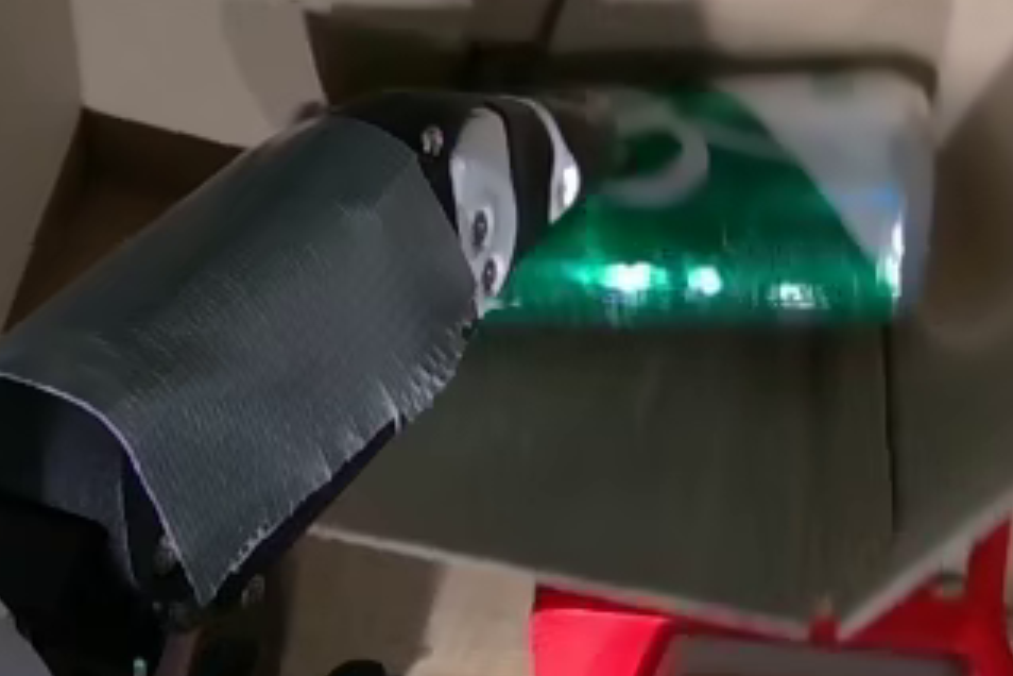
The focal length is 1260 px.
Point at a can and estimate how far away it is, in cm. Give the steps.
Position in the image: (718, 208)
Opposite edges: (711, 84), (711, 323)
Span in the image = 323 - 84 = 239 px
Actual span ~ 4.9 cm
Depth = focal length * actual span / span in the image = 1260 * 4.9 / 239 = 25.8 cm
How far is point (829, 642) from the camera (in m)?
1.095
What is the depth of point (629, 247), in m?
0.248
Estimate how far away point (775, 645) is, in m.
1.101
